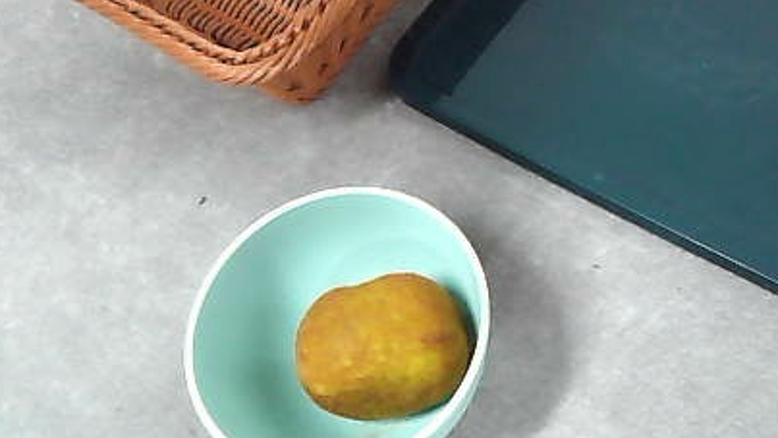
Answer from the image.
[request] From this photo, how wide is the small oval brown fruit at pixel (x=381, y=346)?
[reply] 0.069 meters.
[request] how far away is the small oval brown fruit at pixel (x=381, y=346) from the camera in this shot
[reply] 0.328 meters.
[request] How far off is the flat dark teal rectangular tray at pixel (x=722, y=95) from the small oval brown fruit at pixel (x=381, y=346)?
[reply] 0.191 meters.
